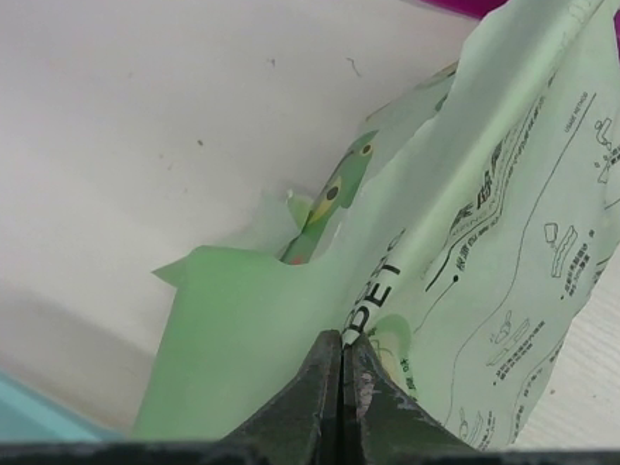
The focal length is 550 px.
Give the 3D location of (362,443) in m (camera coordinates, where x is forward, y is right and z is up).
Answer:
(0.073, 0.007, -0.029)

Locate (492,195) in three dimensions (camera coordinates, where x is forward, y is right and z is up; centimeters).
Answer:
(18.2, 6.1, 1.3)

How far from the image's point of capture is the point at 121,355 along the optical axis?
37.7cm

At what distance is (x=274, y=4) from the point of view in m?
0.41

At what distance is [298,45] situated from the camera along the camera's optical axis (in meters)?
0.40

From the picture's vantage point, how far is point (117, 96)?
421 millimetres

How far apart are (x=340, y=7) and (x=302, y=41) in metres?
0.04

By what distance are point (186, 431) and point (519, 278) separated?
0.23 metres

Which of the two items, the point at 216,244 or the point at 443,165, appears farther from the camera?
the point at 216,244

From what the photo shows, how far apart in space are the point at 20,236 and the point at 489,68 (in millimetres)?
363

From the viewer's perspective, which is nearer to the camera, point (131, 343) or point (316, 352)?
point (316, 352)

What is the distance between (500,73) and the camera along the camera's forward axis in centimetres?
16.7

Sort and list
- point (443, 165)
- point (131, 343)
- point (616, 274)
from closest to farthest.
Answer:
point (443, 165), point (616, 274), point (131, 343)

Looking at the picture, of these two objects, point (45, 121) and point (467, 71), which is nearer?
point (467, 71)

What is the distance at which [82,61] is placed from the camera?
17.09 inches

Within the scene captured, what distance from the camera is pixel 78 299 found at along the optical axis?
392mm

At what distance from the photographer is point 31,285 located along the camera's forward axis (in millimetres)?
402

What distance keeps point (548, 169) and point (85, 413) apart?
0.33 meters

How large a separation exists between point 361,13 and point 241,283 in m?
0.21

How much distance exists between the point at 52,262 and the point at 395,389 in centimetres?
36.3

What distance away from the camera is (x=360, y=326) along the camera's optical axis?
140mm

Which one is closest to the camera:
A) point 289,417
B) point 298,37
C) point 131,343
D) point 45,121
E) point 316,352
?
point 289,417

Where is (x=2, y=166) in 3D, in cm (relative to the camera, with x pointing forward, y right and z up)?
(42.8, -22.9, 4.8)
